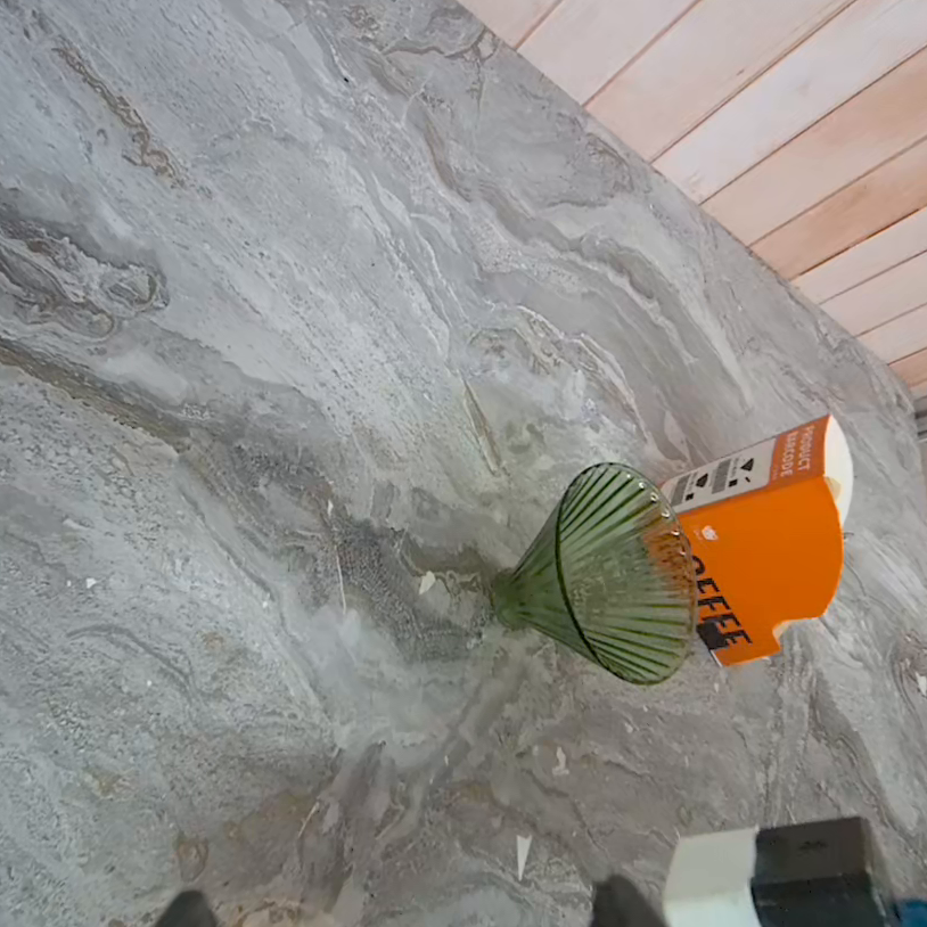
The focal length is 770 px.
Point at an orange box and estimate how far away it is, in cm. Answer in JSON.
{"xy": [762, 507], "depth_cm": 42.9}
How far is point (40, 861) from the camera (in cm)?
25.8
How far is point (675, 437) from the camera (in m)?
0.542
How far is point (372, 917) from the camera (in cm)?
32.3
